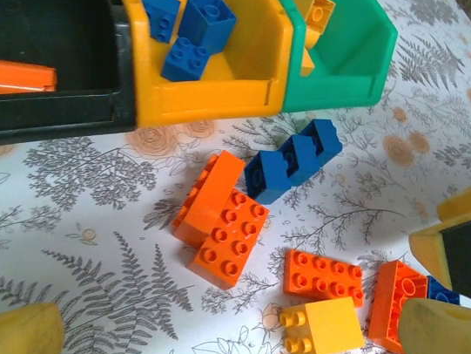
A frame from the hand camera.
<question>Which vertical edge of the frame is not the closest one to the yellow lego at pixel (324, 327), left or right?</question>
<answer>left</answer>
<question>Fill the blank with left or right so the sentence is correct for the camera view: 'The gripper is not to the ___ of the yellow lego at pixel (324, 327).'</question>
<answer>right</answer>
